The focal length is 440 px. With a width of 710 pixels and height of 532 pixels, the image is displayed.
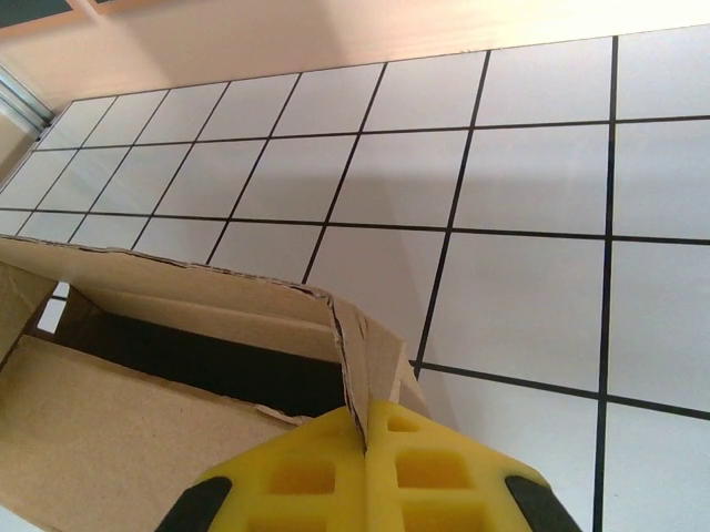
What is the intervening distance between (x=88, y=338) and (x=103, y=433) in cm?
5.3

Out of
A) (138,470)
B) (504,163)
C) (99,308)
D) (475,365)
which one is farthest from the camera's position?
(504,163)

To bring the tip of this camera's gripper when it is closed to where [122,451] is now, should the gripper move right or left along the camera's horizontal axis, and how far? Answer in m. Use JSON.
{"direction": "left", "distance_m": 0.067}

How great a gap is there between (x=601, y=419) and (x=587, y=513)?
45 millimetres

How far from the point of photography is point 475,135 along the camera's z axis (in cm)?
34.7

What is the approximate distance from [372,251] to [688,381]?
20.0 cm

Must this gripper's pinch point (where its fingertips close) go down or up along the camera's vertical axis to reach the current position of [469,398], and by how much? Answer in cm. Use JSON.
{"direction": "down", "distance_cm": 3.8}

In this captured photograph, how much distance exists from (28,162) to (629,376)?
0.722 m

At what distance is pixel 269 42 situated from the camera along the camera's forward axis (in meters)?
0.457

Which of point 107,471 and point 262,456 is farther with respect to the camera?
point 107,471

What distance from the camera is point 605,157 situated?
298 mm

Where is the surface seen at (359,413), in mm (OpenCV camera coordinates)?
(1, 24, 74)

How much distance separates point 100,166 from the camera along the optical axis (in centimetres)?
52.0

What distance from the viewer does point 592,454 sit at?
8.46 inches

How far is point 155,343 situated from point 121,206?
35.0cm

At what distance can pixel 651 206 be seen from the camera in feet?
0.884

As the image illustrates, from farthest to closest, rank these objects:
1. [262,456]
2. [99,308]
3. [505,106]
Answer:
[505,106]
[99,308]
[262,456]

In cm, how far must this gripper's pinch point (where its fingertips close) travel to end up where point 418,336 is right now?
18.8

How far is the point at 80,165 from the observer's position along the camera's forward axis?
1.766 ft

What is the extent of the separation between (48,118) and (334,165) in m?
0.583

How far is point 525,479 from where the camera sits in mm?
62

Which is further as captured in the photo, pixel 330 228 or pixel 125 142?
pixel 125 142

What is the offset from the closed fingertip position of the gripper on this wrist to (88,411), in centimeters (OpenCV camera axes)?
(-8.3, 0.8, 3.9)

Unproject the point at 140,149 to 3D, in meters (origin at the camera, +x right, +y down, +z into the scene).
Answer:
(-0.251, -0.142, 0.510)

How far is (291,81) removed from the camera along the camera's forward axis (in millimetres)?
475

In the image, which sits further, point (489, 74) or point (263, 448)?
point (489, 74)

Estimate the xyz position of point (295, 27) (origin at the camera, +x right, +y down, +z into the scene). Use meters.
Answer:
(-0.059, -0.242, 0.432)
